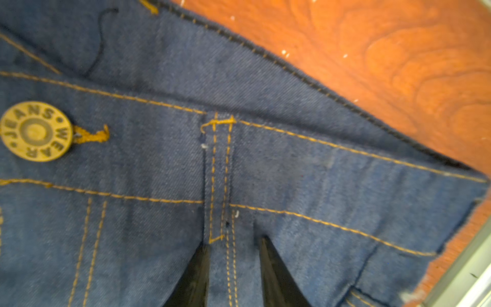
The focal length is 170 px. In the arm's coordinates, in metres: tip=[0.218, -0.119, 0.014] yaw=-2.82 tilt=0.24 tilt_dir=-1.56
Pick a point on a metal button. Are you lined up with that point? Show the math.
Metal button: pixel (36, 131)
Going straight down, the gripper lands at: (234, 248)
Offset right in the image ≈ -0.077 m
Offset up in the image ≈ 0.063 m
Image right, in the arm's axes = (cos(yaw), sin(yaw)) = (cos(-2.82), sin(-2.82)) = (-0.949, -0.316)
Image up, in the arm's axes = (-sin(yaw), cos(yaw)) = (0.316, -0.949)
Move = offset right × image right + offset up × image up = -0.077 × (-0.949, -0.316) + 0.063 × (0.316, -0.949) = (0.093, -0.035) m
New position = tip + move = (0.218, -0.119) + (0.093, -0.035) = (0.311, -0.154) m
Length of the move = √(0.093² + (-0.035)²) = 0.099 m
Lined up (within 0.02 m)? 0.099 ≥ 0.02, so no
